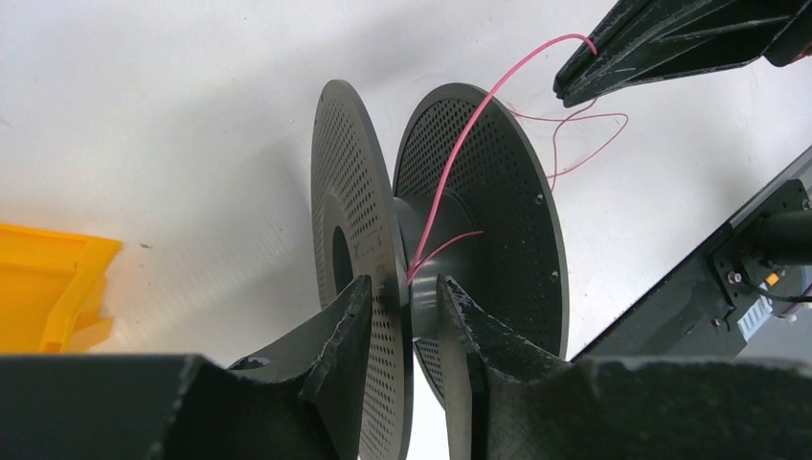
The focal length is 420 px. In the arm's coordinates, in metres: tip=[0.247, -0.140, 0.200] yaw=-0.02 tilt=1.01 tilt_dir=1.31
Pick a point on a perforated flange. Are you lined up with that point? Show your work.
Perforated flange: pixel (356, 232)
Spot straight below the gripper: (326, 278)
Offset right in the picture ≈ -0.013 m (as if seen from straight overhead; perspective puts the point's pixel right of the landing spot)
Offset up in the picture ≈ 0.021 m
Picture right, in the arm's axes = (cos(yaw), sin(yaw)) = (cos(-0.02), sin(-0.02)) = (1.000, -0.020)
Picture up, in the arm's axes = (-sin(yaw), cos(yaw)) = (0.020, 1.000)
Move = offset right * picture right + offset up * picture up = -0.013 * (1.000, -0.020) + 0.021 * (0.020, 1.000) = (-0.013, 0.021) m
Target = tip + move = (0.247, -0.140) + (-0.013, 0.021) = (0.234, -0.119) m
Distance to move = sqrt((-0.013)^2 + 0.021^2) = 0.025 m
Lined up (within 0.02 m)? 0.025 >= 0.02, so no
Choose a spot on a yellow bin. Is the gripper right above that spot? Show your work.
Yellow bin: pixel (55, 263)
Spot straight below the gripper: (326, 278)
Offset right in the picture ≈ -0.155 m
Offset up in the picture ≈ 0.010 m
Picture right, in the arm's axes = (cos(yaw), sin(yaw)) = (cos(-0.02), sin(-0.02)) = (1.000, -0.020)
Picture up, in the arm's axes = (-sin(yaw), cos(yaw)) = (0.020, 1.000)
Move = offset right * picture right + offset up * picture up = -0.155 * (1.000, -0.020) + 0.010 * (0.020, 1.000) = (-0.155, 0.013) m
Target = tip + move = (0.247, -0.140) + (-0.155, 0.013) = (0.092, -0.127) m
Distance to move = sqrt((-0.155)^2 + 0.013^2) = 0.156 m
Lined up (within 0.02 m)? 0.156 >= 0.02, so no
